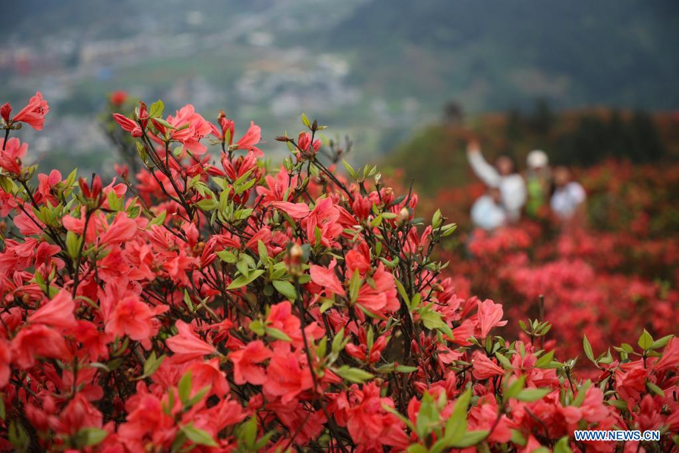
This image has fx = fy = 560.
camera-to-green leaf at (458, 419) distance (cm) = 38.1
distance camera to the spot at pixel (283, 380) (cm) = 39.5
the spot at pixel (294, 378) observed depth (cm) = 39.4
range to the spot at pixel (28, 336) (cm) = 38.6
estimated 3D distance, the spot at pixel (294, 378) to the green leaf at (458, 419) (cm) = 11.5
